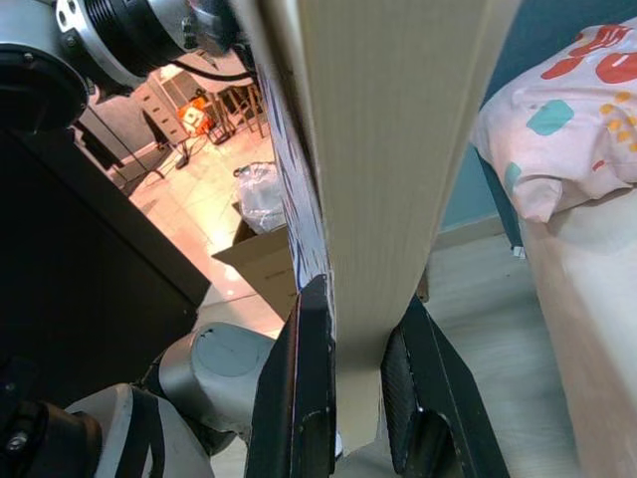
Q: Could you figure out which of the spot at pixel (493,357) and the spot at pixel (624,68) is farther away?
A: The spot at pixel (493,357).
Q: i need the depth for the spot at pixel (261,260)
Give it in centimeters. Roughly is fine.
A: Approx. 89 centimeters.
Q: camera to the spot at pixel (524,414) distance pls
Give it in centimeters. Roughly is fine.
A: Approx. 80 centimeters.
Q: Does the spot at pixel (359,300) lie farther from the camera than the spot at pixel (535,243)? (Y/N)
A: N.
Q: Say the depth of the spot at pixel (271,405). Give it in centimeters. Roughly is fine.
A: Approx. 7 centimeters.
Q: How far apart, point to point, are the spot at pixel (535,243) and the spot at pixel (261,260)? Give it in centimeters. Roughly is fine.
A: Approx. 55 centimeters.
